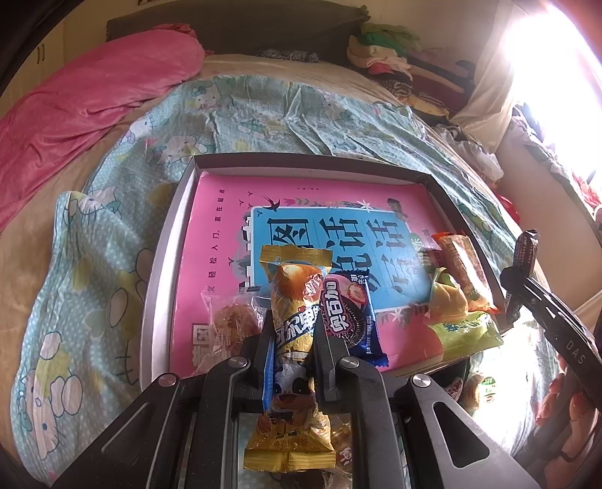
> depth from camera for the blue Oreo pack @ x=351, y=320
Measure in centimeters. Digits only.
13.9
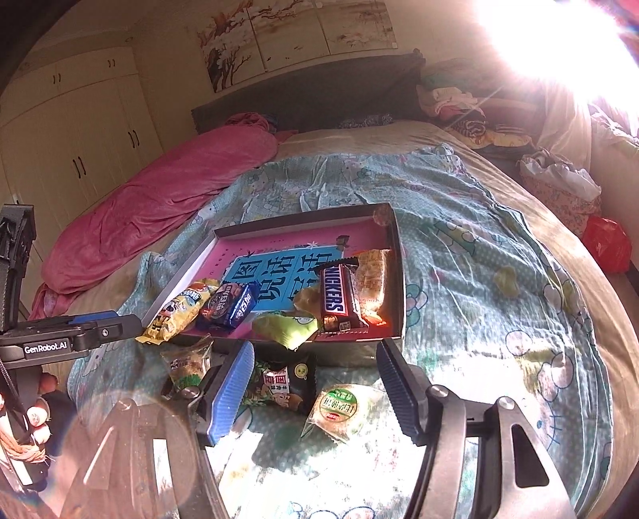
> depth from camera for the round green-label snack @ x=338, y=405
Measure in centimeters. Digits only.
15.2
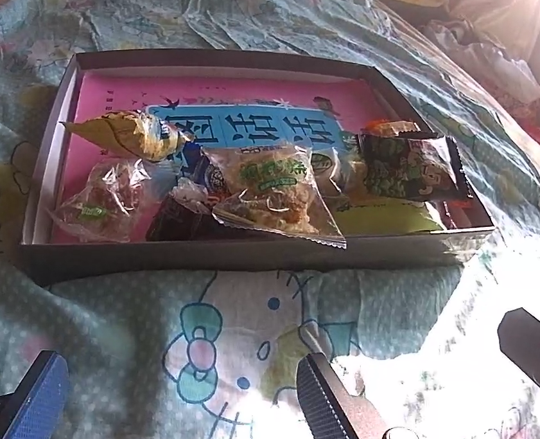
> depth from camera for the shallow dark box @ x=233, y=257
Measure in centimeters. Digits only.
20.0
